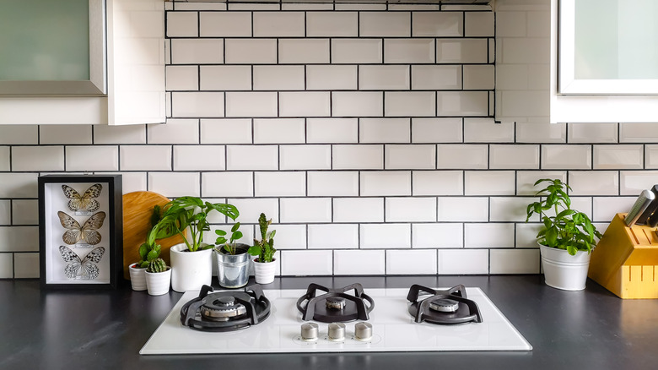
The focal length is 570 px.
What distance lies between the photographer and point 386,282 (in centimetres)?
180

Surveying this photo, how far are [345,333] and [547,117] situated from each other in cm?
73

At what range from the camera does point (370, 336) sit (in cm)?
130

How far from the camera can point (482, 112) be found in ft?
5.99

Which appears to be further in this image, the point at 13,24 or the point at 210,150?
the point at 210,150

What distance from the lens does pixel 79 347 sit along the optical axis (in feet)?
4.19

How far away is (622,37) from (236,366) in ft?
3.93

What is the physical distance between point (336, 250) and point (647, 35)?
3.49 feet

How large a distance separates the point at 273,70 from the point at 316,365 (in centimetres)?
98

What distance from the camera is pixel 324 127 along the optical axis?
1821 mm

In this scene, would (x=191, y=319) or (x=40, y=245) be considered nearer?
(x=191, y=319)

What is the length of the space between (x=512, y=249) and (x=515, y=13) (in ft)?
2.45

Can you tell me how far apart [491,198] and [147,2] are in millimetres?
1213

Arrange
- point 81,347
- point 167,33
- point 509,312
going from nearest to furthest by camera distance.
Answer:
point 81,347 < point 509,312 < point 167,33

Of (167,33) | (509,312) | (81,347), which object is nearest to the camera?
(81,347)

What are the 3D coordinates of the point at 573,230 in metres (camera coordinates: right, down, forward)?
(0.73, 0.13, 1.69)

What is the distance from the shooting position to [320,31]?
180cm

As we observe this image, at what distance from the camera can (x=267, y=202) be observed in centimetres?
184

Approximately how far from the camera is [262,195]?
72.2 inches

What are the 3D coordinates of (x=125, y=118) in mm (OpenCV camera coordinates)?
(-525, -170, 1460)

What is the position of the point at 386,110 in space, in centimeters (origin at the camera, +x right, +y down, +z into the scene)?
(19, -24, 182)

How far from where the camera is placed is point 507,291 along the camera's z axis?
170 cm
